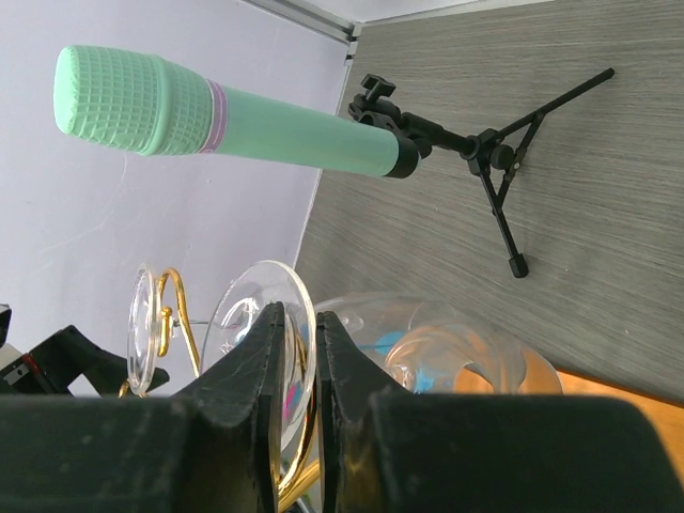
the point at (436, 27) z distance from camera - 0.585 m
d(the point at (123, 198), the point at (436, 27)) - 0.511 m
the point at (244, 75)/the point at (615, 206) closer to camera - The point at (615, 206)
